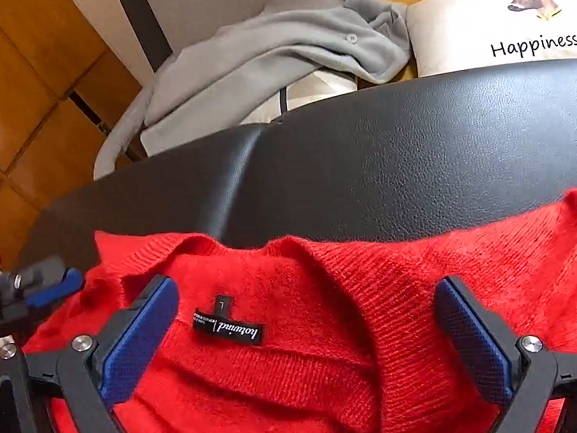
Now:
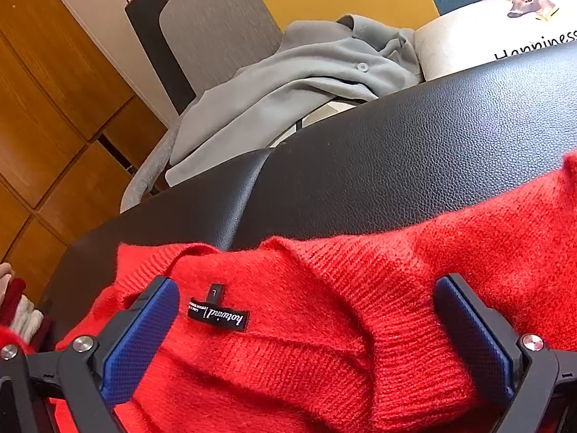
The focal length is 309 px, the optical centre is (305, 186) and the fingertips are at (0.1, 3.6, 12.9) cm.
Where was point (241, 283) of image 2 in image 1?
[252, 294]
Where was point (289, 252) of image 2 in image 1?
[302, 254]
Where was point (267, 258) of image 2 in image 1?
[278, 268]
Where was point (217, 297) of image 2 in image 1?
[226, 309]
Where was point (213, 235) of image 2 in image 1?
[204, 218]
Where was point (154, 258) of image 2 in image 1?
[146, 248]
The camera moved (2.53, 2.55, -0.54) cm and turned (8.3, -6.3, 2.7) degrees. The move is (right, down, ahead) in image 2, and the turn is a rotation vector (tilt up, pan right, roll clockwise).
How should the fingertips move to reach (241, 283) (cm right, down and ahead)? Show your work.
Same point in image 1: (252, 294)
Lens distortion: small
Corrected for the turn = (252, 294) rotated by (-8.3, 6.3, -2.7) degrees = (291, 347)
Shift in y = 347 - 283 = 64 px
Pixels from centre = 347 - 186 = 161 px
Depth = (focal length · move down - pixels from centre · move ahead) / shift = (309 · 2.55 - 161 · (-0.54)) / 64 = (787.95 - (-86.94)) / 64 = 874.89 / 64 = 13.7 cm
Right of the camera ≈ -3.0 cm
Down from the camera ≈ 4.6 cm
Offset = (right, down, depth) - fingertips = (-3.0, 4.6, 13.7) - (0.1, 3.6, 12.9) = (-3.1, 1.0, 0.8) cm
Between the fingers? maybe
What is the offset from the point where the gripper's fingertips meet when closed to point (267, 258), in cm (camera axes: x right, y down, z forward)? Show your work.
Same point in image 1: (278, 268)
Lens distortion: small
Corrected for the turn = (278, 268) rotated by (-8.3, 6.3, -2.7) degrees = (317, 318)
Shift in y = 318 - 258 = 60 px
Pixels from centre = 318 - 186 = 132 px
Depth = (focal length · move down - pixels from centre · move ahead) / shift = (309 · 2.55 - 132 · (-0.54)) / 60 = (787.95 - (-71.28)) / 60 = 859.23 / 60 = 14.3 cm
Right of the camera = (x - centre x) · depth / focal length = (267 - 305) · 14.3 / 309 = -1.8 cm
Down from the camera = (y - centre y) · depth / focal length = (258 - 186) · 14.3 / 309 = 3.3 cm
Offset = (right, down, depth) - fingertips = (-1.8, 3.3, 14.3) - (0.1, 3.6, 12.9) = (-1.9, -0.3, 1.4) cm
Between the fingers? maybe
